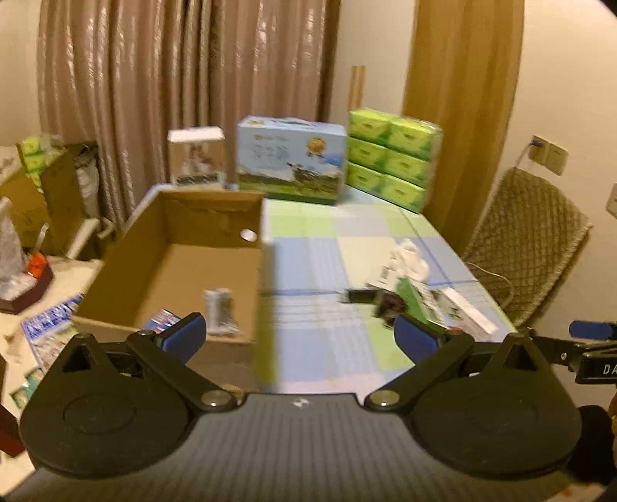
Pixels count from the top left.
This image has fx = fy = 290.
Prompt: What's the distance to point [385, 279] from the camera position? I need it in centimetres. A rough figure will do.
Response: Estimated at 51 cm.

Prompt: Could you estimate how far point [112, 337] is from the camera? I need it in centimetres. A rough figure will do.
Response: Looks like 24 cm.

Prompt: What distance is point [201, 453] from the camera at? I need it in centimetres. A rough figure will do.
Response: The depth is 4 cm.

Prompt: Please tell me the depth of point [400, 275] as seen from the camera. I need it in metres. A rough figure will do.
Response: Close to 0.54 m.

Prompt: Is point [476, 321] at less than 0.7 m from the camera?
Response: Yes

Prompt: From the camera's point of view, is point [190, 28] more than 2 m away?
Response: No

